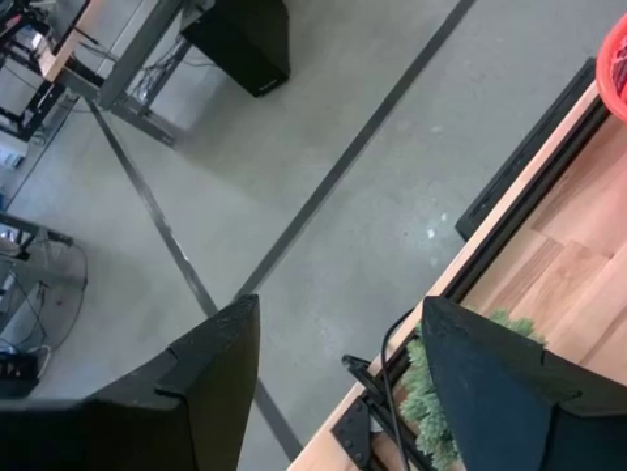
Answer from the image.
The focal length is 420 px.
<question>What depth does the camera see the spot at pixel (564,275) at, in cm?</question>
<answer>From the viewpoint of this photo, the spot at pixel (564,275) is 47.1 cm away.</answer>
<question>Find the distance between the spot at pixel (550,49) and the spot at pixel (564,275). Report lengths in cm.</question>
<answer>The estimated distance from the spot at pixel (564,275) to the spot at pixel (550,49) is 134.6 cm.</answer>
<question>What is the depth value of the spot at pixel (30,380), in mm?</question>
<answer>The distance from the camera to the spot at pixel (30,380) is 2814 mm.</answer>
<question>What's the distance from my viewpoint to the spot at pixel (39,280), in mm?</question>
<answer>The distance between the lens and the spot at pixel (39,280) is 2834 mm.</answer>
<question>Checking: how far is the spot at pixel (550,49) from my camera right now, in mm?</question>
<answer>The spot at pixel (550,49) sits 1486 mm from the camera.</answer>
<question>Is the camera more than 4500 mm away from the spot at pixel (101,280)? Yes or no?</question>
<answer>No</answer>
